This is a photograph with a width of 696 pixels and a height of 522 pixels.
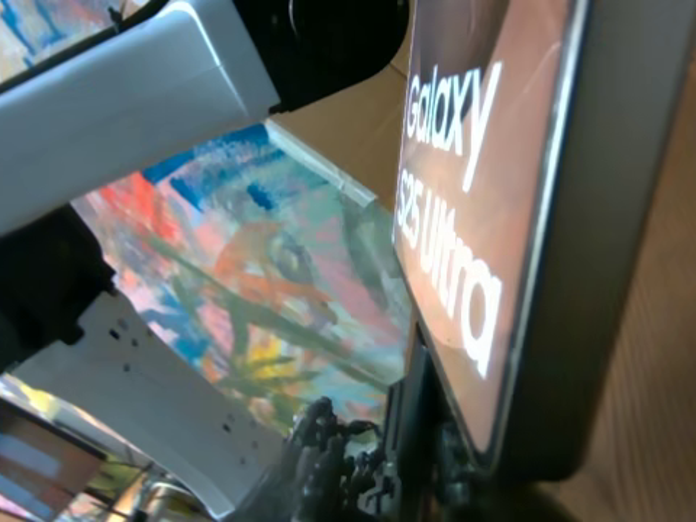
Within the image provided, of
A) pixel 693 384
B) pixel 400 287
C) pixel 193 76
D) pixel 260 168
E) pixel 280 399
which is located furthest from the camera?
pixel 280 399

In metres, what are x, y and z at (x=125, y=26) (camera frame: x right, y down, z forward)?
(-0.093, -0.098, 0.199)

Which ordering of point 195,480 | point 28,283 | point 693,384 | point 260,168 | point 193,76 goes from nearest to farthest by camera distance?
point 193,76 < point 28,283 < point 693,384 < point 195,480 < point 260,168

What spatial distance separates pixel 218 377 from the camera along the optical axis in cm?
139.0

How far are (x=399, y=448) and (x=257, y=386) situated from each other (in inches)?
54.33

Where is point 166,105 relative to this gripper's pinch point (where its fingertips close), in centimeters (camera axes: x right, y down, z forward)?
(-8.2, -10.1, 11.0)

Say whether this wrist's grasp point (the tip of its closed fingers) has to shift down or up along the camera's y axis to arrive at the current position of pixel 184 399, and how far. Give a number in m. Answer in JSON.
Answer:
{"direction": "down", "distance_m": 0.063}

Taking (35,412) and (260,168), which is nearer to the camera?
(260,168)

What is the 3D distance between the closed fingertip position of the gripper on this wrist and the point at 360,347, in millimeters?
1096

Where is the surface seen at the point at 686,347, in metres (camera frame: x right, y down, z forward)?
(0.237, 0.061, 0.316)

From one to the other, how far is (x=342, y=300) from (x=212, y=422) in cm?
73.9

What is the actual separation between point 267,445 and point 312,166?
581mm

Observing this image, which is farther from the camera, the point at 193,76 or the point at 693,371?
the point at 693,371

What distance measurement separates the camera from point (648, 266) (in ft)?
1.255

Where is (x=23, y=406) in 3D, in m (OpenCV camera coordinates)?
(-0.959, 0.432, 1.430)

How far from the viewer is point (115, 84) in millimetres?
200

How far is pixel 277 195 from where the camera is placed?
0.929 meters

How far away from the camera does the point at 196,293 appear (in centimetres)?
116.6

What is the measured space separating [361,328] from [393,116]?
541 millimetres

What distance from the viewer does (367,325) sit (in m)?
1.117

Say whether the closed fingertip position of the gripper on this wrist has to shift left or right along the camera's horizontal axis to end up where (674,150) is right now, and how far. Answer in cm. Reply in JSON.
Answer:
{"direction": "right", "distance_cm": 30.8}

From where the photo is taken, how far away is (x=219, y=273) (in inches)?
43.49

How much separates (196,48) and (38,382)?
0.703 ft

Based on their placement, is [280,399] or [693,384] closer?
[693,384]

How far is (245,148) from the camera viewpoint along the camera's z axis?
2.869 ft

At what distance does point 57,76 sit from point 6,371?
0.168m

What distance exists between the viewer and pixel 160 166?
939 mm
